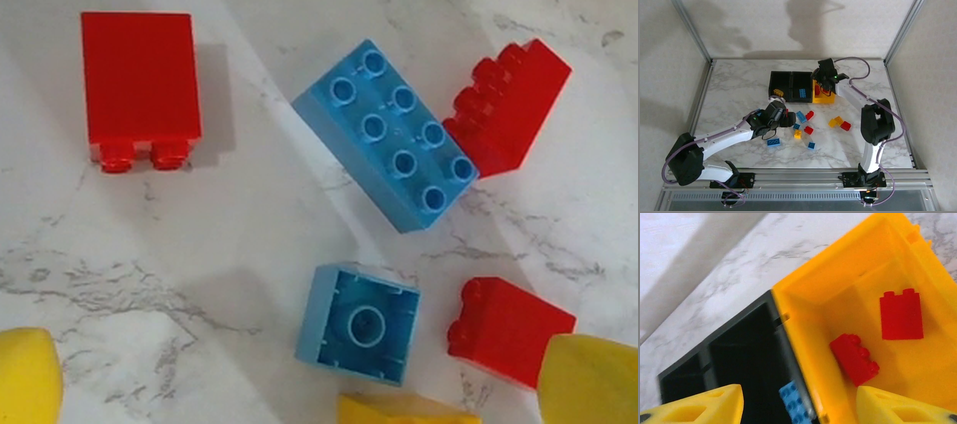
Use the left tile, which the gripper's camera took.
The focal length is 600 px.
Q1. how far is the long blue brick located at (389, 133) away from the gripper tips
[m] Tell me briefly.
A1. roughly 0.125 metres

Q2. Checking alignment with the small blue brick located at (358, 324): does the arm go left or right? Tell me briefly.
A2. That's right.

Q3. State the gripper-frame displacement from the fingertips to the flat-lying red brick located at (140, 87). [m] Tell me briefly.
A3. Travel 0.046 metres to the left, 0.010 metres up and 0.092 metres forward.

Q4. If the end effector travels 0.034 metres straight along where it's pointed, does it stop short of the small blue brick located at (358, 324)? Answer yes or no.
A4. yes

